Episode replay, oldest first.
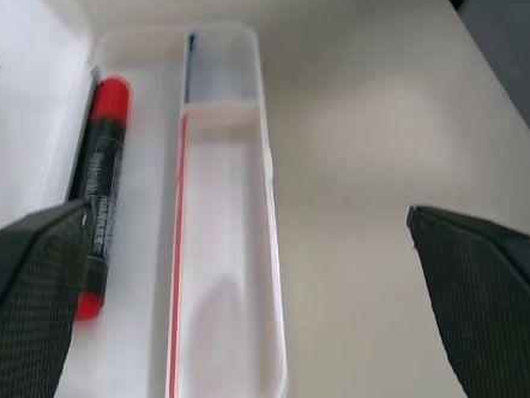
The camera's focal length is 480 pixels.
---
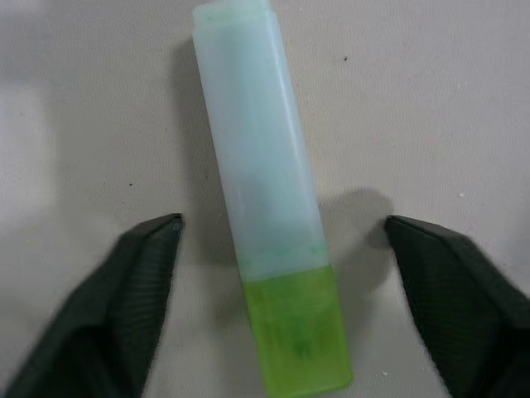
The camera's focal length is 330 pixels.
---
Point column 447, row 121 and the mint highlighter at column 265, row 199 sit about 62mm from each other.
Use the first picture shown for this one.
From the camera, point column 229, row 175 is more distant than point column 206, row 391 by 46mm.
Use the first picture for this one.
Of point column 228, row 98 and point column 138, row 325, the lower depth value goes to point column 138, row 325.
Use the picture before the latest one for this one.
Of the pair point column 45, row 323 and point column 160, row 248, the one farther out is point column 160, row 248.
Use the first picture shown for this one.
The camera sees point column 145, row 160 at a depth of 198mm.
